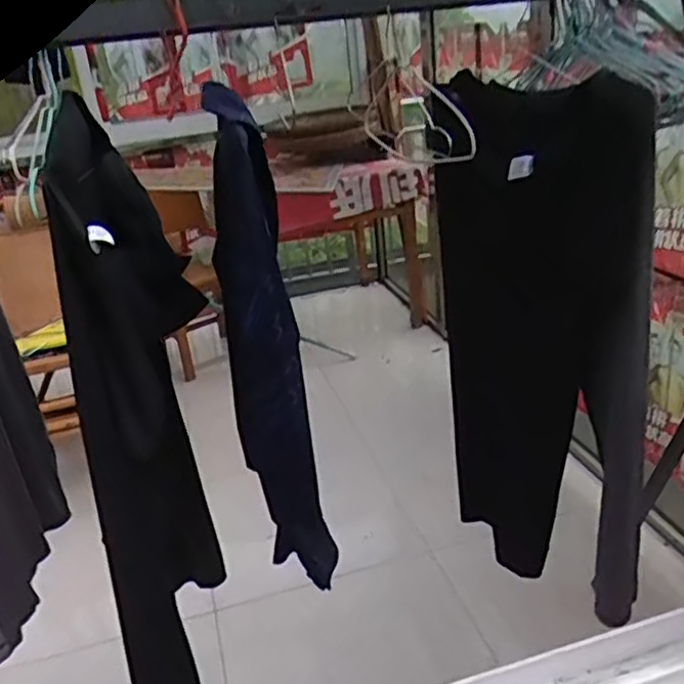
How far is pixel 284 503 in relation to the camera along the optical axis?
0.990 m

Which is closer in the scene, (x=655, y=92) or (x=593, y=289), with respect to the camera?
(x=655, y=92)

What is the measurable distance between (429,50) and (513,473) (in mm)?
1806

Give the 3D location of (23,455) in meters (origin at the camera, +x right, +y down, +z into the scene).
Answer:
(-0.548, 0.195, 1.199)

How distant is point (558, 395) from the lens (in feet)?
4.523

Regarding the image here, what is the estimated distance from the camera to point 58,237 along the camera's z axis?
0.807 m

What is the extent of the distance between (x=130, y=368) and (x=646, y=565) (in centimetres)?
174.1

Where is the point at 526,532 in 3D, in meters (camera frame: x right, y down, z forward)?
(0.420, 0.434, 1.583)

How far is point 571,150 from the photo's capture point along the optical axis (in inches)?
37.20

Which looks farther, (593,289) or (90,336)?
(593,289)

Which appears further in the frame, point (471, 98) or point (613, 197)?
point (471, 98)

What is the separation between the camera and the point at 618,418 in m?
1.277

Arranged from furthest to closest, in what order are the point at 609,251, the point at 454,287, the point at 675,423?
1. the point at 675,423
2. the point at 454,287
3. the point at 609,251

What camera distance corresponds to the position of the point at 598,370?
4.106 ft

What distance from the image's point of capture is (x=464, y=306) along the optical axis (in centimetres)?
138.2

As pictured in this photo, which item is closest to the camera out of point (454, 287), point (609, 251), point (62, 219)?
point (62, 219)

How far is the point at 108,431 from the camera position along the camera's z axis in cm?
89.8

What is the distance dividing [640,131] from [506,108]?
8.15 inches

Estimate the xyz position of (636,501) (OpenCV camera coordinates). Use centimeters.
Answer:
(56.9, 30.8, 134.8)

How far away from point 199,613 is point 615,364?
1.244 metres

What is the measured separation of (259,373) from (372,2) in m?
0.520

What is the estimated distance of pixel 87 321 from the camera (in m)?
0.855

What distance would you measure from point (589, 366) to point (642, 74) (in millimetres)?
516
